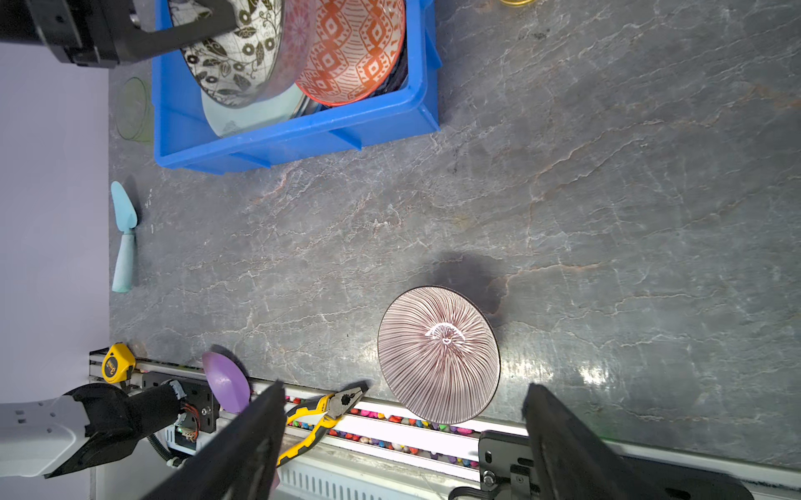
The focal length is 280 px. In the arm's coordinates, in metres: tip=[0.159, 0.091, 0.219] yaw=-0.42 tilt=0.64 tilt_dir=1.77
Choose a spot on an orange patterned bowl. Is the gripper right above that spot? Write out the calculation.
Orange patterned bowl: pixel (354, 53)
Going straight down, the gripper lands at: (484, 301)
Error right in the picture ≈ -0.122 m
Error up in the picture ≈ 0.246 m
Picture right, in the arm's axes = (cos(yaw), sin(yaw)) = (cos(-0.42), sin(-0.42)) = (0.913, -0.408)
Picture up, in the arm's axes = (-sin(yaw), cos(yaw)) = (0.408, 0.913)
Move = error right × picture right + error up × picture up = -0.122 × (0.913, -0.408) + 0.246 × (0.408, 0.913) = (-0.011, 0.274) m
New position = tip + move = (0.159, 0.091) + (-0.011, 0.274) = (0.148, 0.365) m
Distance to move = √((-0.011)² + 0.274²) = 0.274 m
Lined up (within 0.02 m)? 0.274 ≥ 0.02, so no
